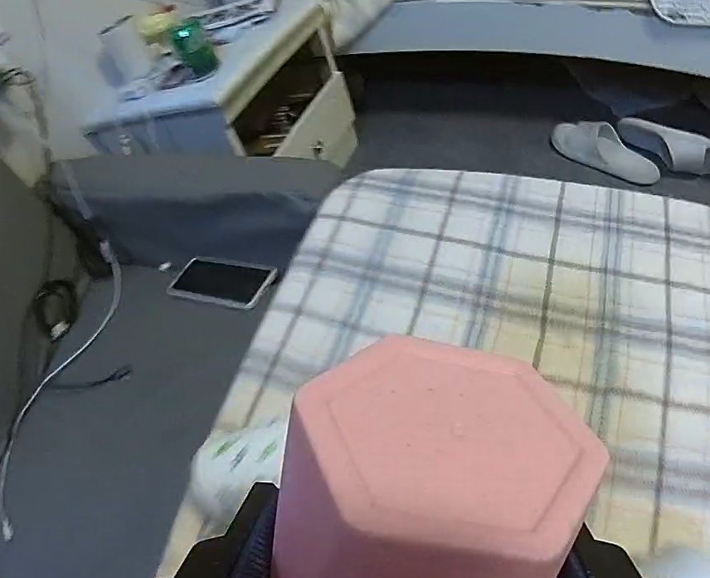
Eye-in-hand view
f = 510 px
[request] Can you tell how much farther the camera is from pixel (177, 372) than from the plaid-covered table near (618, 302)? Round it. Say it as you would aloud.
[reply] Thirty-two centimetres
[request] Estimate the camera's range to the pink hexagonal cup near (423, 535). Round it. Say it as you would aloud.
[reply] Seven centimetres
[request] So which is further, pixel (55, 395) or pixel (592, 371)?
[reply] Pixel (55, 395)
